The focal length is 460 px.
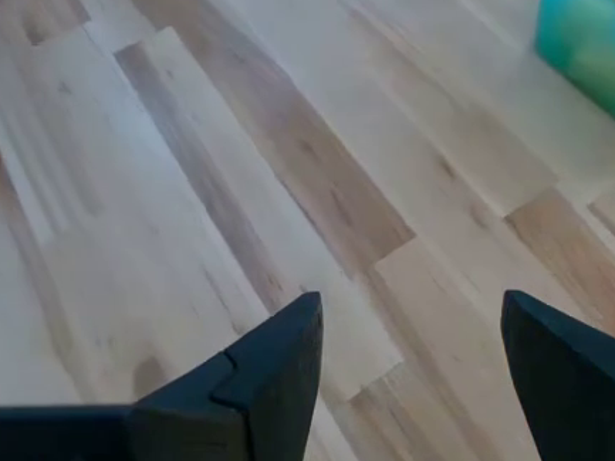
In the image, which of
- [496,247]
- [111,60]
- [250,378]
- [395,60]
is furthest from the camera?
[111,60]

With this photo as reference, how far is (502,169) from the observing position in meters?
0.26

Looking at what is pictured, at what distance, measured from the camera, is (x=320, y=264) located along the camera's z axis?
250mm

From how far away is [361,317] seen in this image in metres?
0.23

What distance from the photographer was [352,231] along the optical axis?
255mm

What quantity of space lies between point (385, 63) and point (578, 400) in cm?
27.2

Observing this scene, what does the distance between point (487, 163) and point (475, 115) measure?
1.39 inches

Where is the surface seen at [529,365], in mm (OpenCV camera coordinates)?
(43, 26, 85)

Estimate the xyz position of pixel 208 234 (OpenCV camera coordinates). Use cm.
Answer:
(-5.4, 0.2, 26.7)

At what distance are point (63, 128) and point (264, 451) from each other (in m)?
0.30

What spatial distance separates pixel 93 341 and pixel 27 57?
216 mm

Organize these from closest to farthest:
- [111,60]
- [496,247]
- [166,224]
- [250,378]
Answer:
[250,378] < [496,247] < [166,224] < [111,60]

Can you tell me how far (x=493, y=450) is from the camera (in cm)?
20.0

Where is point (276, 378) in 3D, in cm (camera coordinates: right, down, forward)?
(-0.4, 2.2, 7.1)

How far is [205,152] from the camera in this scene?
291 millimetres

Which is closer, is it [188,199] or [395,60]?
[188,199]

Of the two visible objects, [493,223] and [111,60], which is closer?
[493,223]

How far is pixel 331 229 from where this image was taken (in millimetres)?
257

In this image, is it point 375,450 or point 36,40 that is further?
point 36,40

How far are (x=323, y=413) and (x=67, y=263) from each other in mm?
163

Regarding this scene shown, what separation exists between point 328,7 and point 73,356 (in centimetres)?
27.1

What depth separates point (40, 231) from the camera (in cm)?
28.3

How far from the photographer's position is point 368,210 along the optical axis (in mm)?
259
